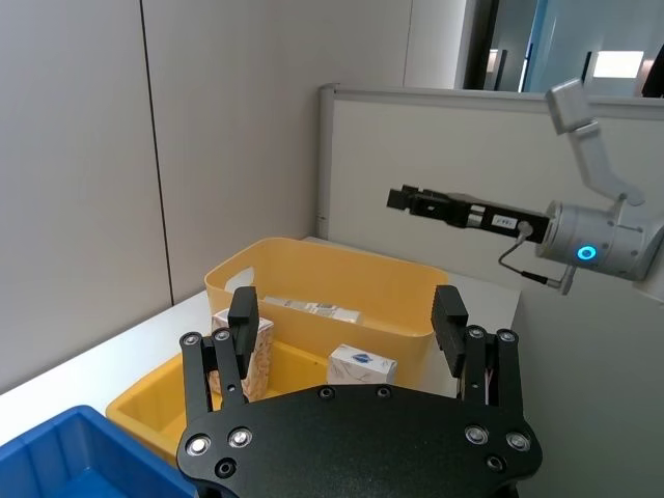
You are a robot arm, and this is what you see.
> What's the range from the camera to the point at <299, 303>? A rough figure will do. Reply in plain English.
Around 65 centimeters.
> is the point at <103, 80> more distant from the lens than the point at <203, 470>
Yes
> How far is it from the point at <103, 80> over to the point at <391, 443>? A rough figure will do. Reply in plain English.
About 52 centimeters, straight-line.
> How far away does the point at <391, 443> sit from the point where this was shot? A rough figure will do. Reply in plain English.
Depth: 11 centimeters.
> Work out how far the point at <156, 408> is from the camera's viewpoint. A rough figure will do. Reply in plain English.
I'd say 40 centimeters.
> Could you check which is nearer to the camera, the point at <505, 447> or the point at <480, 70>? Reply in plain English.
the point at <505, 447>
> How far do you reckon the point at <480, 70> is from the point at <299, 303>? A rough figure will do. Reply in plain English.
162 centimeters
